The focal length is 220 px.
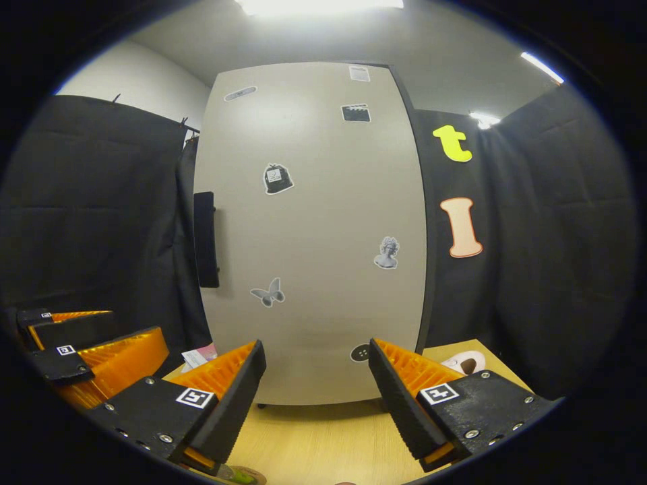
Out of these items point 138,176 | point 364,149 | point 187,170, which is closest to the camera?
point 364,149

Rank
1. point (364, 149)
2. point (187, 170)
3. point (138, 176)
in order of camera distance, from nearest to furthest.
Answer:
point (364, 149) → point (138, 176) → point (187, 170)

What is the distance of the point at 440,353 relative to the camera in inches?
23.88

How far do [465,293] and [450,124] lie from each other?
1.013 meters

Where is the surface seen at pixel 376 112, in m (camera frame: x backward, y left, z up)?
(-0.297, -0.094, 0.255)

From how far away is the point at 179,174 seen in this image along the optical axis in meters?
0.826

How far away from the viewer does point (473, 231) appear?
78.1 centimetres

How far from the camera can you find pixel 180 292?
774 millimetres

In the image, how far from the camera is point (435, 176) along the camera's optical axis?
86.2 centimetres

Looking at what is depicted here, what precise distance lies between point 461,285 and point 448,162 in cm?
66.4

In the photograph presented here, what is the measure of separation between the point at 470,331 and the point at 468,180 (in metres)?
0.800

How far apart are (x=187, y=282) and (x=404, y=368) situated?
930 mm

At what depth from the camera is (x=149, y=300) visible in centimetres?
66.2

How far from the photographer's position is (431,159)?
878 millimetres

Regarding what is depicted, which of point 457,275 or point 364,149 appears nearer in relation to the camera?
point 364,149

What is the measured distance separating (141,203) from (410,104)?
103.2cm

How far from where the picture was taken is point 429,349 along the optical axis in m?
0.657

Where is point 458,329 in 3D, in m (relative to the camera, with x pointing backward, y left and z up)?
(-0.739, -0.609, -0.433)

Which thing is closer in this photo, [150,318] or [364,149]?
[364,149]

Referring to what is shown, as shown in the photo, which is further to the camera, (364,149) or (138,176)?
(138,176)

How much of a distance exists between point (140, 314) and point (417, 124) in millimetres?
1140

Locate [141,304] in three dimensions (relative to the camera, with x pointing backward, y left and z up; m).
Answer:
(-0.616, 0.765, -0.294)

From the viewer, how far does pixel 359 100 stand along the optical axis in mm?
295
